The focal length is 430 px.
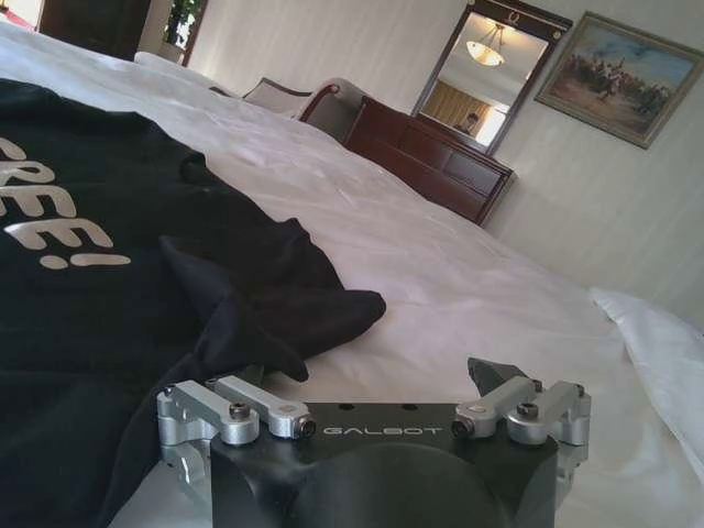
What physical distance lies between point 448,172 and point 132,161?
2.658 metres

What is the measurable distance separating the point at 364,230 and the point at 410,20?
3302 millimetres

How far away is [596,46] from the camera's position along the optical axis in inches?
111.41

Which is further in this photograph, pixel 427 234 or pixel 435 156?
pixel 435 156

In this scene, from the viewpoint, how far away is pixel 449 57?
10.481 feet

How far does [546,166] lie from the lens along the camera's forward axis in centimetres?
306.4

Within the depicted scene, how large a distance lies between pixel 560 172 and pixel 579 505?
3.203 metres

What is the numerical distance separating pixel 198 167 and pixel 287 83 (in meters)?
3.655

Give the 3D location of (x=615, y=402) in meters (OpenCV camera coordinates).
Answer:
(0.299, 0.150, 0.474)

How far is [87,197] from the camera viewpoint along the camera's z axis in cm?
32.6

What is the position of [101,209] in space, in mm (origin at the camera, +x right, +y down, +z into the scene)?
(-186, -44, 324)

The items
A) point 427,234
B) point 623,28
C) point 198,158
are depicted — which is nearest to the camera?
point 198,158

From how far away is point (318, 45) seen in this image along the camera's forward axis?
11.928 feet

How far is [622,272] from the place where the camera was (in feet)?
9.705

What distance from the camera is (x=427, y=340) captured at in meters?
0.405

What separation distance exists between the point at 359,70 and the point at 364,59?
94 millimetres

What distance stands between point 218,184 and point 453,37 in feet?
10.730

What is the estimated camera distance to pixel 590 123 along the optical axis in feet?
9.549

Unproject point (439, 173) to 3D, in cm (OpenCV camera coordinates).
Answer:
(62.2, -63.4, 289.8)

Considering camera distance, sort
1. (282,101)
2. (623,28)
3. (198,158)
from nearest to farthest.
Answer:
(198,158)
(623,28)
(282,101)

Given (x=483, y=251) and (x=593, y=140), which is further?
(x=593, y=140)

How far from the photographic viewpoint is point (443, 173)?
2.886m

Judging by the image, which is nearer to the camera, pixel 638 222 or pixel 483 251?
pixel 483 251
